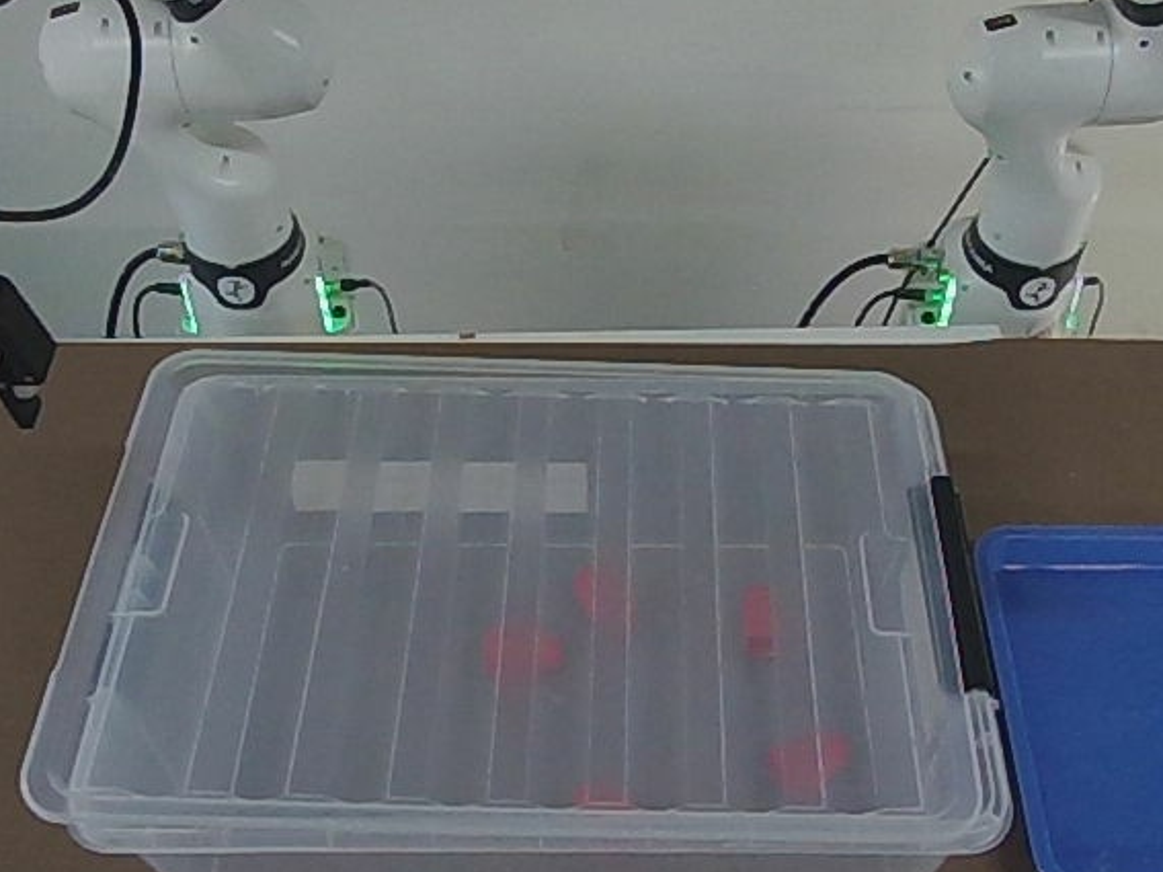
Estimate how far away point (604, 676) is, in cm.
82.1
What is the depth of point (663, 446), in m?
0.940
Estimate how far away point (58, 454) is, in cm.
114.7
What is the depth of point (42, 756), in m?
0.768
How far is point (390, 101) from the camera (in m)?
1.713
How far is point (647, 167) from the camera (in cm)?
182.4
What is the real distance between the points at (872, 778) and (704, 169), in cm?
128.0
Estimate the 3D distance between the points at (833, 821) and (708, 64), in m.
1.255
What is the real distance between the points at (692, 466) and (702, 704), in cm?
20.1
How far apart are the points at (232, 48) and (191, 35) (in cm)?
3.5
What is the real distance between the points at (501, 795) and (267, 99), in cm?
70.2
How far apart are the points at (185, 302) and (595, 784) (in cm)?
85.7
